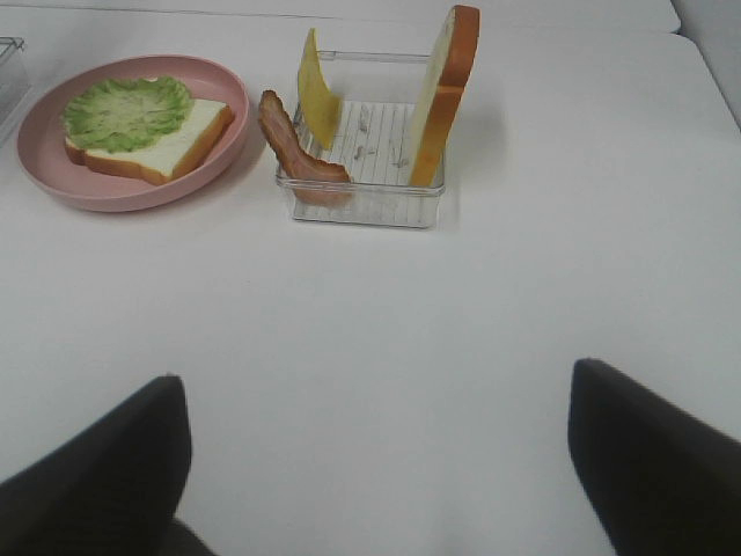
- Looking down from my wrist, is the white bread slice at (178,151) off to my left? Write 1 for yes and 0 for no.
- 1
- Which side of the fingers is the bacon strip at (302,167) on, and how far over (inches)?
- 1.8 inches left
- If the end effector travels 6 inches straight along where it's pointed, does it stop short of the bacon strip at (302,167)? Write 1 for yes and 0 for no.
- 1
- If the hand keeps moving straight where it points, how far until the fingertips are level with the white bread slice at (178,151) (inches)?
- roughly 16.1 inches
